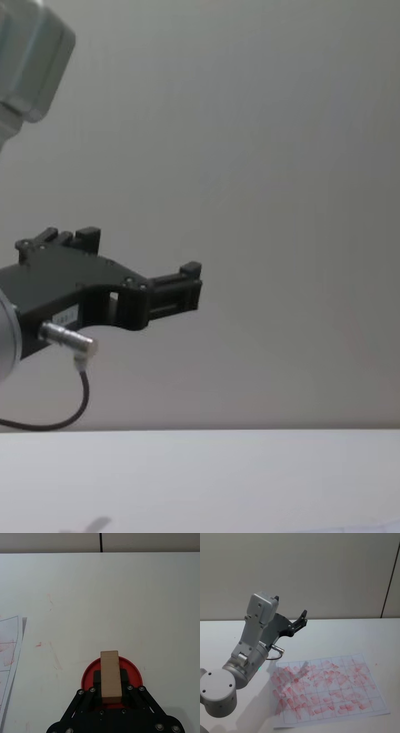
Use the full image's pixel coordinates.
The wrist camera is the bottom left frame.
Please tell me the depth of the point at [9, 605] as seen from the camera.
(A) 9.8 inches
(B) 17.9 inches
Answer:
(A) 9.8 inches
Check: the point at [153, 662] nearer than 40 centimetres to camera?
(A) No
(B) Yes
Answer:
(B) Yes
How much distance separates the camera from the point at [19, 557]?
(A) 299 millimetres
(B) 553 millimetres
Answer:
(A) 299 millimetres
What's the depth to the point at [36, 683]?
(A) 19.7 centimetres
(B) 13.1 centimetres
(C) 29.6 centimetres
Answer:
(A) 19.7 centimetres
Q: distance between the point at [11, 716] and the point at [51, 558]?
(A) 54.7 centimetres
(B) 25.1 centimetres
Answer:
(B) 25.1 centimetres
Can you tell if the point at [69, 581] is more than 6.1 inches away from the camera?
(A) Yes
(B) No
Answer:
(A) Yes
